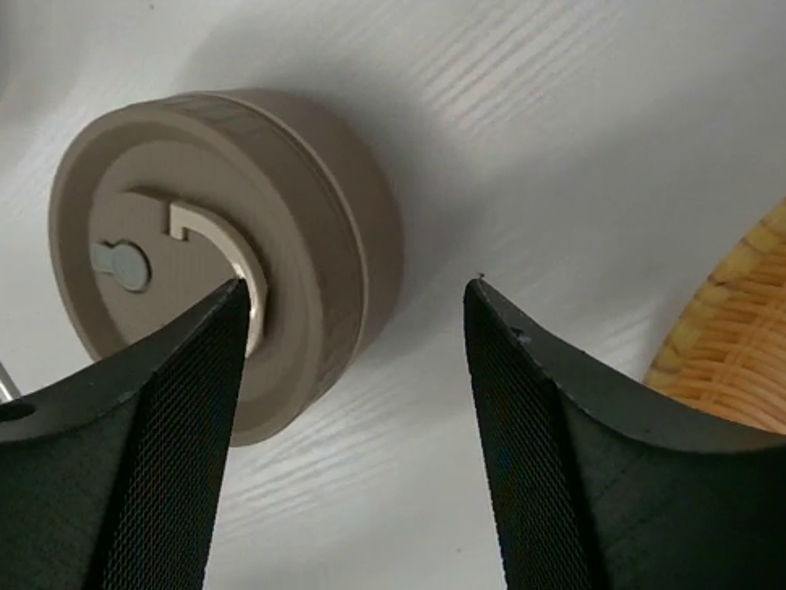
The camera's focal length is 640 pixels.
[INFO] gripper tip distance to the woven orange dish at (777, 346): 121 mm
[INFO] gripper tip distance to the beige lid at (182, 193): 76 mm
